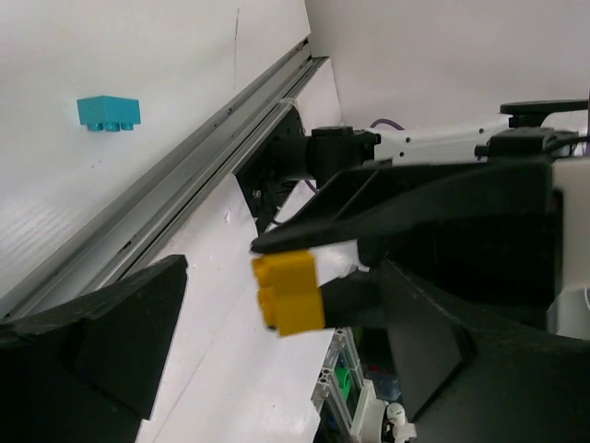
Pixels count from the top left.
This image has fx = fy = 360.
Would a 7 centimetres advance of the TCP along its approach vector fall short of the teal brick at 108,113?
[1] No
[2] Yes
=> 2
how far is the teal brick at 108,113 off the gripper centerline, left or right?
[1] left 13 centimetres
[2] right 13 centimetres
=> 1
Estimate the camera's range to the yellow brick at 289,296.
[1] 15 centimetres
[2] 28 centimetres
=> 1
